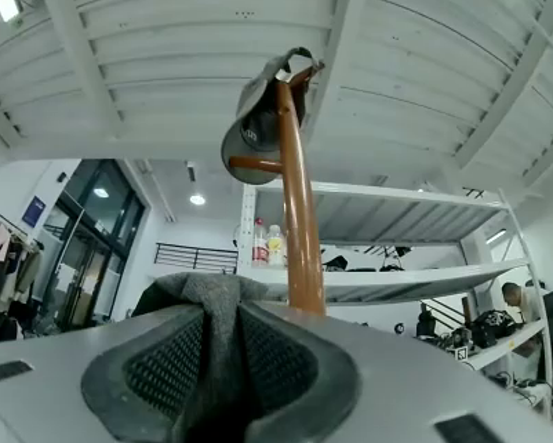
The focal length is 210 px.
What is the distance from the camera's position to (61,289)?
2.62 meters

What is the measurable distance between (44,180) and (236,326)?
4.02 meters

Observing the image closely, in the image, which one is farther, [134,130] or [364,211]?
[134,130]

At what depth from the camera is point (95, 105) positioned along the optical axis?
1164 mm

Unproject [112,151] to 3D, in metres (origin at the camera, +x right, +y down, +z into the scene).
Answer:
(-1.595, -0.681, 1.548)

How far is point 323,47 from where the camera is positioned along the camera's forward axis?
1229 mm

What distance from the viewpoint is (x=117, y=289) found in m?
4.57

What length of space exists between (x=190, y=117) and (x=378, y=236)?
72.53 inches

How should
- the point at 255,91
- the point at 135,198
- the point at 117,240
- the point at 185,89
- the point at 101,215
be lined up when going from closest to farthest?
the point at 255,91 → the point at 185,89 → the point at 101,215 → the point at 117,240 → the point at 135,198

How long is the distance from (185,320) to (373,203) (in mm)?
1154

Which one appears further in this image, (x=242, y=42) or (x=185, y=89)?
(x=185, y=89)

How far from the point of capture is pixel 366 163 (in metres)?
2.08

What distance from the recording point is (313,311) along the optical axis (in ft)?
0.57

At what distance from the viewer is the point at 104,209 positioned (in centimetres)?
385.3

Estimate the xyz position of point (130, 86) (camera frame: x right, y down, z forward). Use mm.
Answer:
(-1213, -1173, 1261)

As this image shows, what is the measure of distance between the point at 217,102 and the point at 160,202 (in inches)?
204.78

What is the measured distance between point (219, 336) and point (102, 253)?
5.74 metres

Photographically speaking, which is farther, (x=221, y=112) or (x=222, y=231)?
(x=222, y=231)

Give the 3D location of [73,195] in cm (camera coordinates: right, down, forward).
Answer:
(-395.4, -42.4, 283.8)

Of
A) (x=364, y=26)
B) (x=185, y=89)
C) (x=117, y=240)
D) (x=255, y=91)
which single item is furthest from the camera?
(x=117, y=240)

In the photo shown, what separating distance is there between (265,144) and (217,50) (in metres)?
1.44

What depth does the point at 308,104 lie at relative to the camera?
5.400 feet

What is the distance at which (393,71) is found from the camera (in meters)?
1.38
